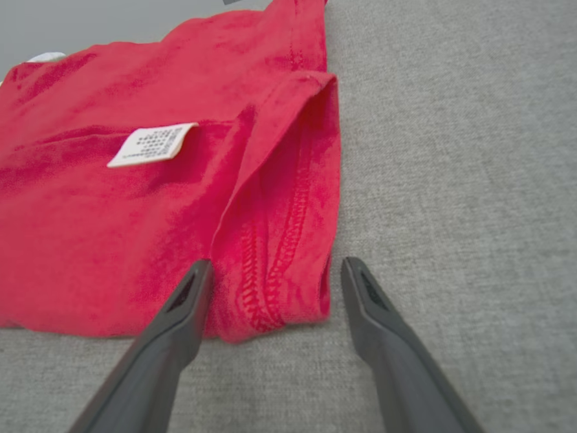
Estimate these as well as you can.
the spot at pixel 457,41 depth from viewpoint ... 6.3 in
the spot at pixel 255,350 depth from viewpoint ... 3.7 in
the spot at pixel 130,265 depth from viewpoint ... 4.5 in
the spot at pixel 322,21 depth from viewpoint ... 6.7 in
